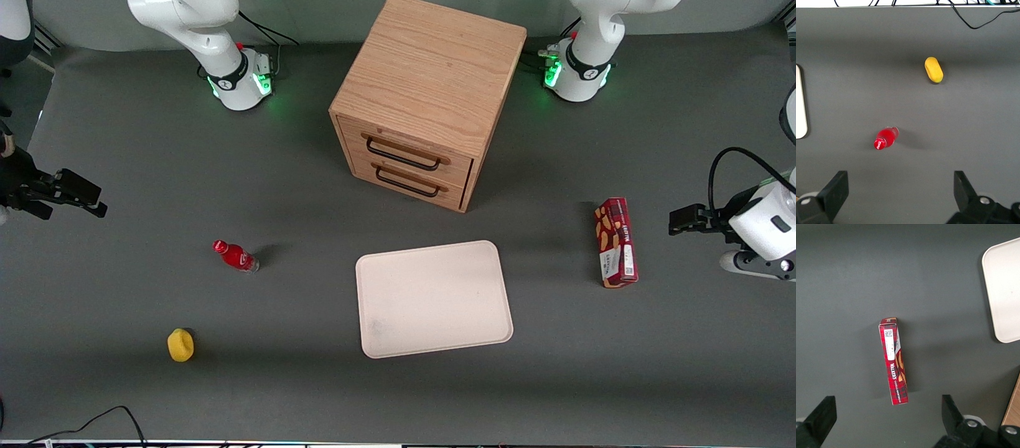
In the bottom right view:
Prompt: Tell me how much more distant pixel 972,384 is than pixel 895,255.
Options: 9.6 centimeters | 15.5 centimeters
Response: 9.6 centimeters

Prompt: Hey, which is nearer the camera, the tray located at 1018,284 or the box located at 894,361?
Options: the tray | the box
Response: the box

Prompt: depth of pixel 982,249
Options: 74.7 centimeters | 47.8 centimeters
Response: 47.8 centimeters

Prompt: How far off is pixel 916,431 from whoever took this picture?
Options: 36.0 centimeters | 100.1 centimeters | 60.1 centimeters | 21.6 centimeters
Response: 60.1 centimeters

